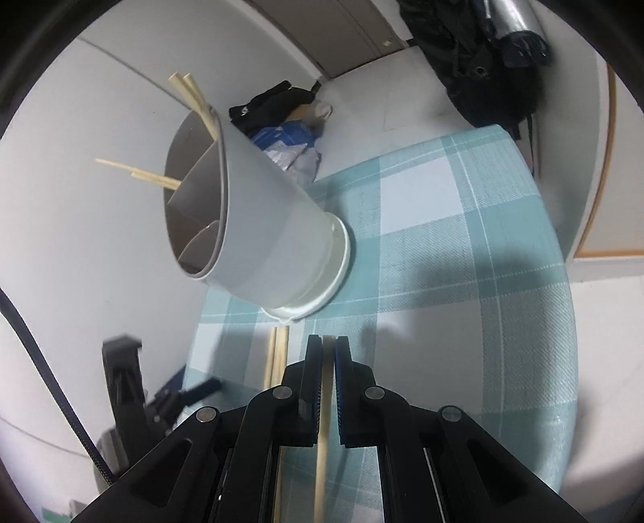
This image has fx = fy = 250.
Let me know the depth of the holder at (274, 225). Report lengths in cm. The camera is 15.7 cm from the holder at (274, 225).
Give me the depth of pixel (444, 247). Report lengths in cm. Depth: 16.7 cm.
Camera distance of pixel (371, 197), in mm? 239 mm.
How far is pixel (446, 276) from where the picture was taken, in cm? That's 15.9 cm.
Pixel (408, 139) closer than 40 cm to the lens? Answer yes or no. no
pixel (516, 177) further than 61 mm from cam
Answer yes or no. yes
